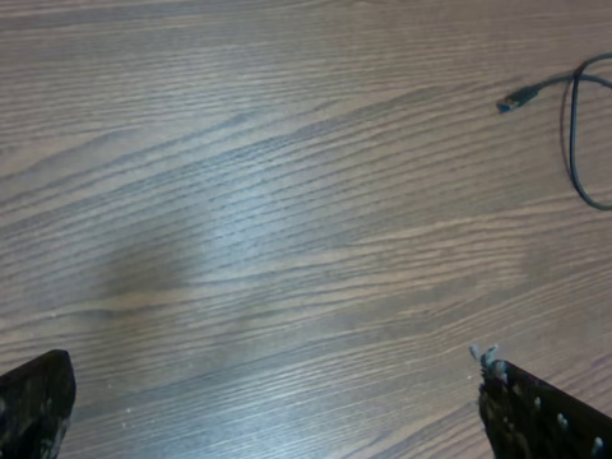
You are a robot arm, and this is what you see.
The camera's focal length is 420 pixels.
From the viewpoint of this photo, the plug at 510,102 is 39.6 centimetres away.
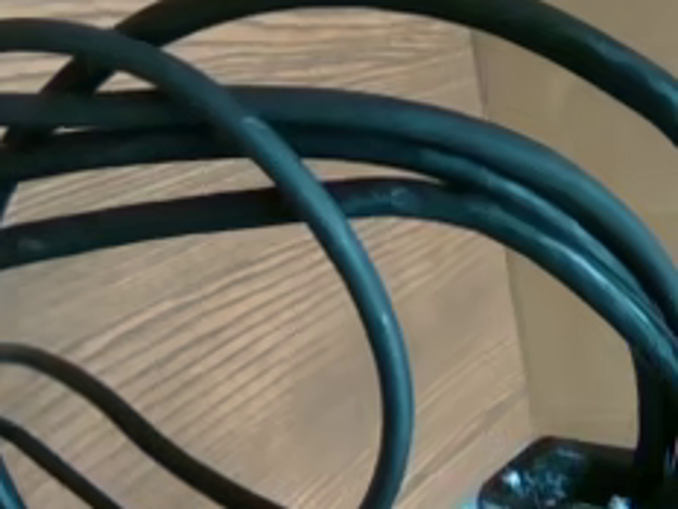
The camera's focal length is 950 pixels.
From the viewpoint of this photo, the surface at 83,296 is 47.1 centimetres away.
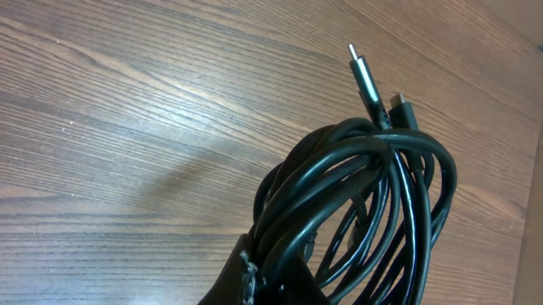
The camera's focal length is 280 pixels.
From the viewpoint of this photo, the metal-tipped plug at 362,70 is 11.8 centimetres away.
